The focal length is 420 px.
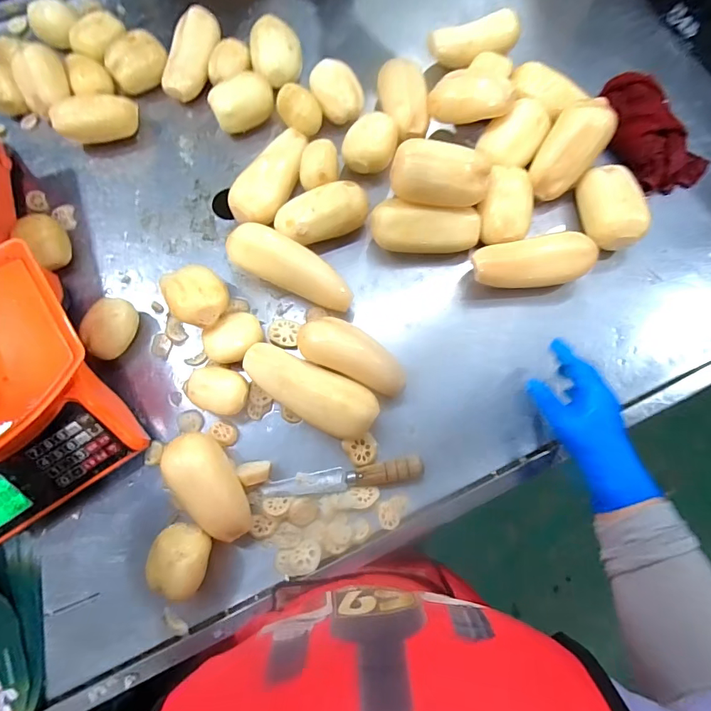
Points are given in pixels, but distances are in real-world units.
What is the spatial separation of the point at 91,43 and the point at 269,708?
0.952 m

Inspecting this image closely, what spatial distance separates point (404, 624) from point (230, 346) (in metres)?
0.402

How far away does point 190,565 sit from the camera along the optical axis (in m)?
0.467

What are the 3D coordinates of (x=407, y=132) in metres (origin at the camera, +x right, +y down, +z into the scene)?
(0.081, -0.351, 0.657)

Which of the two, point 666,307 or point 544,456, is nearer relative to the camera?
point 544,456

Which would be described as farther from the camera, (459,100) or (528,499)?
(528,499)

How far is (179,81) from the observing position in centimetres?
68.2

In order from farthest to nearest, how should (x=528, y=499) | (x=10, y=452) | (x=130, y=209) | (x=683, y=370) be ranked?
(x=528, y=499)
(x=130, y=209)
(x=683, y=370)
(x=10, y=452)

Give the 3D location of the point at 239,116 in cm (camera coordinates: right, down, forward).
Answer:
(-18.4, -37.9, 66.1)

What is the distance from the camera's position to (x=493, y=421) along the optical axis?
21.94 inches

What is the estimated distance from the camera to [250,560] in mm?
516

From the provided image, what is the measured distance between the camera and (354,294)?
616 millimetres

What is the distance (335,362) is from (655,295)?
47.6cm

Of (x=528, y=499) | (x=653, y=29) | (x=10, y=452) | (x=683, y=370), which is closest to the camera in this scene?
(x=10, y=452)

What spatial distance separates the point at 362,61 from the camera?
748 mm

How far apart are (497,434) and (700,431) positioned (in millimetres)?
1065

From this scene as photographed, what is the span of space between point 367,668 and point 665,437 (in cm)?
135.1

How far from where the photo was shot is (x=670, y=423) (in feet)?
3.996

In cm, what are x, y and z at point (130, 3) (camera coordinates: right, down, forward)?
(-42.8, -66.8, 79.3)

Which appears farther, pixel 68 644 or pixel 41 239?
pixel 41 239

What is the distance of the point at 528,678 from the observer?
20.7 cm

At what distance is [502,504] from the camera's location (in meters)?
1.296

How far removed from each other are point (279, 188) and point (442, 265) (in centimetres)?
26.9
